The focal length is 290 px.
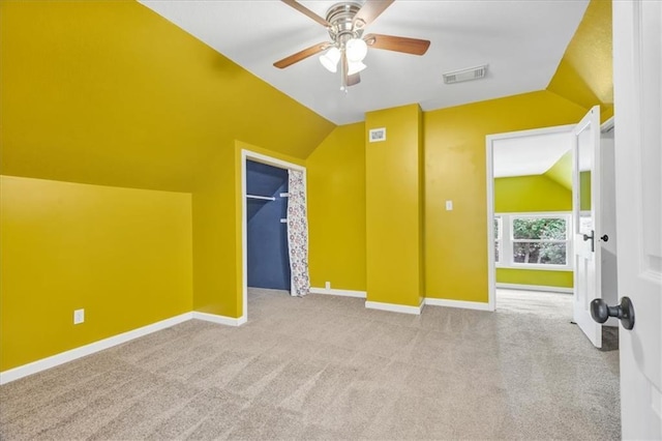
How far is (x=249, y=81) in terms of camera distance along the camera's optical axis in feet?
9.37

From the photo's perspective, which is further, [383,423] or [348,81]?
[348,81]

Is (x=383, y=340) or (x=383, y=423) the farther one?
(x=383, y=340)

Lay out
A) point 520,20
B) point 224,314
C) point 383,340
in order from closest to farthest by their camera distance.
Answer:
point 520,20 → point 383,340 → point 224,314

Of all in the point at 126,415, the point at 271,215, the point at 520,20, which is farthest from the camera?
the point at 271,215

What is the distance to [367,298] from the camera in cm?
387

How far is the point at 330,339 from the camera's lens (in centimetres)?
288

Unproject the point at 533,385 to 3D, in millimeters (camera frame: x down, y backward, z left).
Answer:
(1129, -2014, -1384)

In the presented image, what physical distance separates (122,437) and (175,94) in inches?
94.4

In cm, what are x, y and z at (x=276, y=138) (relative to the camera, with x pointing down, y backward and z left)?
(-106, -379, 70)

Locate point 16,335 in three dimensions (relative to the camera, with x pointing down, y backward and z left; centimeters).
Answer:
(87, -222, 238)

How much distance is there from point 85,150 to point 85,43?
0.90m

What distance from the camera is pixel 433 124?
3893 mm

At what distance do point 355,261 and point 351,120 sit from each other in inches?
81.3

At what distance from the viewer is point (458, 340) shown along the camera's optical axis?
2779 mm

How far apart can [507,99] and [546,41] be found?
3.84ft

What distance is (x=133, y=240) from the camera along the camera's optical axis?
9.96 ft

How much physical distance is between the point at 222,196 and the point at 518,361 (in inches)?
127

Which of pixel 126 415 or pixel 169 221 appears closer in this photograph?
pixel 126 415

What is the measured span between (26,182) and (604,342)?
5112 millimetres

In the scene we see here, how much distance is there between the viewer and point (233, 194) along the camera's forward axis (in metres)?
3.28

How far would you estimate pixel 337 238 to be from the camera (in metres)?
4.50

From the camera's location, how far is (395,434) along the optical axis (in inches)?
63.1
